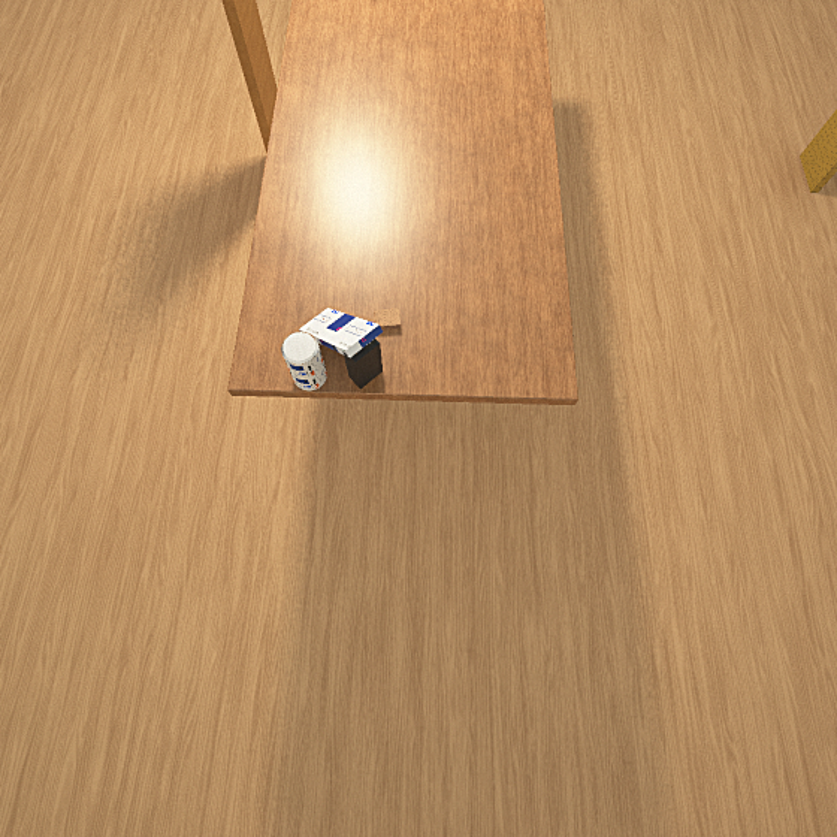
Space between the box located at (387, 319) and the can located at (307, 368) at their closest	131 mm
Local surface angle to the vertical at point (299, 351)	89°
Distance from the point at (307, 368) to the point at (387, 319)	224 mm
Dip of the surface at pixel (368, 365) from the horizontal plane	90°
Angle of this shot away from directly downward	22°
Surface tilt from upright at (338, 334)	50°
